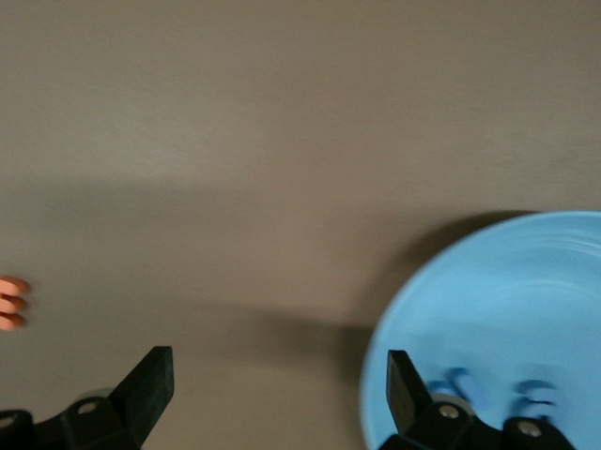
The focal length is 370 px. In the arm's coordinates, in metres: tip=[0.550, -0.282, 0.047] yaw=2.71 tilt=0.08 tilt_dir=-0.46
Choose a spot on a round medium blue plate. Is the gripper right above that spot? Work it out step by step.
Round medium blue plate: pixel (503, 308)
Spot straight below the gripper: (293, 326)
Gap right in the picture ≈ 0.117 m
Gap up in the picture ≈ 0.013 m
Picture right, in the arm's axes = (cos(yaw), sin(yaw)) = (cos(2.71), sin(2.71)) = (-0.908, 0.418)
Picture up, in the arm's axes = (-sin(yaw), cos(yaw)) = (-0.418, -0.908)
Move = gap right × picture right + gap up × picture up = 0.117 × (-0.908, 0.418) + 0.013 × (-0.418, -0.908) = (-0.112, 0.037) m
New position = tip + move = (0.550, -0.282) + (-0.112, 0.037) = (0.438, -0.245) m
Distance to move = √((-0.112)² + 0.037²) = 0.118 m
Lined up (within 0.02 m)? 0.118 ≥ 0.02, so no
